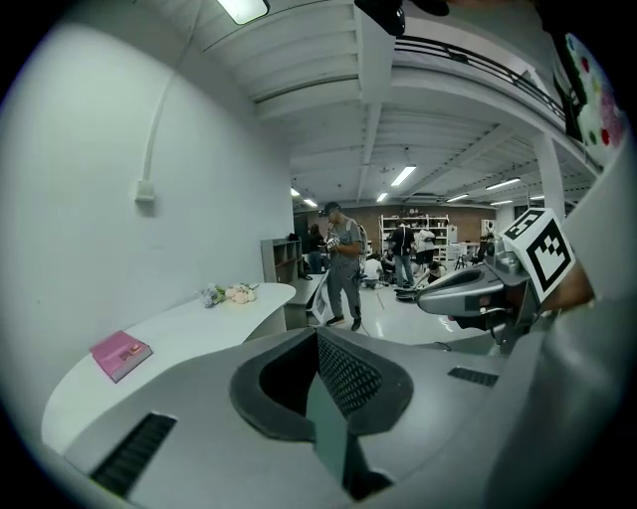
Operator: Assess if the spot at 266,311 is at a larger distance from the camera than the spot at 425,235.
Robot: No.
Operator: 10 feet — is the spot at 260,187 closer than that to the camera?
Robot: Yes.
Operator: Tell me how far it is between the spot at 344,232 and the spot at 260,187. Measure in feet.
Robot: Around 3.5 feet.
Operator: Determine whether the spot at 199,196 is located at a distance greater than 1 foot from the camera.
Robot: Yes.
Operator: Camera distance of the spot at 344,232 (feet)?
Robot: Around 5.8 feet.
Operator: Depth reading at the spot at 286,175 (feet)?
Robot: Around 6.8 feet.
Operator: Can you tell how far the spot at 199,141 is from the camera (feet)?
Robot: Around 2.1 feet.
